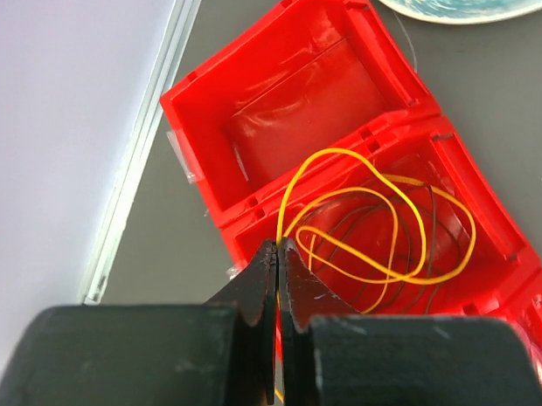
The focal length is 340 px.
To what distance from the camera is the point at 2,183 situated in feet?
1.069

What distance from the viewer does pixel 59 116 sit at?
0.348 metres

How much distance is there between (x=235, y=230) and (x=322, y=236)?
8.7 cm

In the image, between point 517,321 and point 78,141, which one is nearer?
point 517,321

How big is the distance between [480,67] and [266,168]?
195 mm

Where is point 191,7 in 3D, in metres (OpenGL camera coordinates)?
(-0.088, 0.216, -0.374)

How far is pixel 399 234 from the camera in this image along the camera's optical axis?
0.279m

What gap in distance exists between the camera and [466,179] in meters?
0.228

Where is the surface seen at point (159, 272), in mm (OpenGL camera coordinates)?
(-118, -74, -362)

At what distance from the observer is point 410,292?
26.9cm

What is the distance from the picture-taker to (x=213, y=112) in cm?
31.3

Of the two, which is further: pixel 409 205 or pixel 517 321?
pixel 409 205

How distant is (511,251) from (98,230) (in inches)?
17.18

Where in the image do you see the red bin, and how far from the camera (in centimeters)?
[294,102], 31.6 centimeters

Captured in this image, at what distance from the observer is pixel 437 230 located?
0.269 m

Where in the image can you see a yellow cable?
[395,229]

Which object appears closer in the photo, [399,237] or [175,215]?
[399,237]

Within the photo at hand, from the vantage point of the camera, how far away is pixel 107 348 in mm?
32

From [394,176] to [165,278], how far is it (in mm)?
248
